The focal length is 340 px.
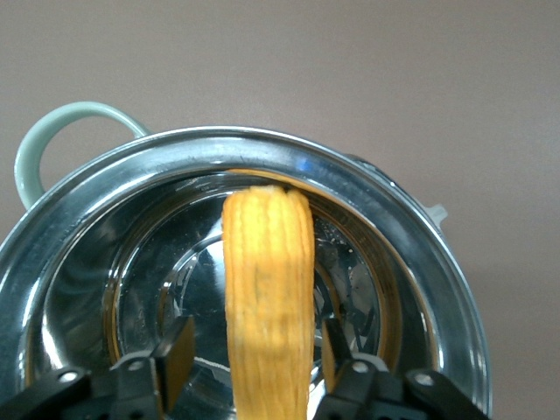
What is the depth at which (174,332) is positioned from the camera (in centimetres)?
13.8

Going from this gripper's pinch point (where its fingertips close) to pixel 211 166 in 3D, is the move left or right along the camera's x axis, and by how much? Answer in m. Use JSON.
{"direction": "left", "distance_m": 0.021}

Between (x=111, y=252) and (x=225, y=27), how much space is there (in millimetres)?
206

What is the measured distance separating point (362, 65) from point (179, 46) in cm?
15.6

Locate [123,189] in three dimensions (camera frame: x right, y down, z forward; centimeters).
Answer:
(-7.2, -1.0, 15.4)

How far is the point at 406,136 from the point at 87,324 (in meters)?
0.27

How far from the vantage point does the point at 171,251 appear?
22.7cm

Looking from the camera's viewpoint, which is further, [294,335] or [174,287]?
[174,287]

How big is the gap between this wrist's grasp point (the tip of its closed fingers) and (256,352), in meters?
0.009

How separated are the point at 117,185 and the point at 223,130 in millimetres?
55

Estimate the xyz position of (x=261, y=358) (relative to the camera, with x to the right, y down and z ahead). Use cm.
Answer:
(-1.0, 7.2, 16.4)

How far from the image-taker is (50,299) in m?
0.17

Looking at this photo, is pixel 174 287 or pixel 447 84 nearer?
pixel 174 287

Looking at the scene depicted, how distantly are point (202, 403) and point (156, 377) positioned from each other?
134mm

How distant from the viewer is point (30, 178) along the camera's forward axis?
0.16 meters

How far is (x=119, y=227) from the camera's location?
18.9 cm

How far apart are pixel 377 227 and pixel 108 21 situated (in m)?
0.29

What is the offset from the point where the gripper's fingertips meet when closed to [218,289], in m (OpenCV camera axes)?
(-0.033, -0.006, 0.068)

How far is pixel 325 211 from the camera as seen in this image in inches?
7.88

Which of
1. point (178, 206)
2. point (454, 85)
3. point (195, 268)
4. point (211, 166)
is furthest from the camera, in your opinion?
point (454, 85)

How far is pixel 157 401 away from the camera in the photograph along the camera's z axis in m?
0.09

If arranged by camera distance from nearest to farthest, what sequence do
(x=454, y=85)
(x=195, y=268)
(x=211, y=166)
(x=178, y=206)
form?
(x=211, y=166) < (x=178, y=206) < (x=195, y=268) < (x=454, y=85)

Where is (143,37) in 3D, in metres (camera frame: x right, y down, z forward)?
(-0.118, -0.149, 0.288)

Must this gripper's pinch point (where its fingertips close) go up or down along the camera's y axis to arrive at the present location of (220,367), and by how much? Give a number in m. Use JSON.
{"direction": "down", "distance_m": 0.048}

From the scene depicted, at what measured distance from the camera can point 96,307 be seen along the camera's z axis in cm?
20.4

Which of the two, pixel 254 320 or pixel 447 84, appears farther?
pixel 447 84

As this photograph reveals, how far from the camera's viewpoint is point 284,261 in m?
0.16
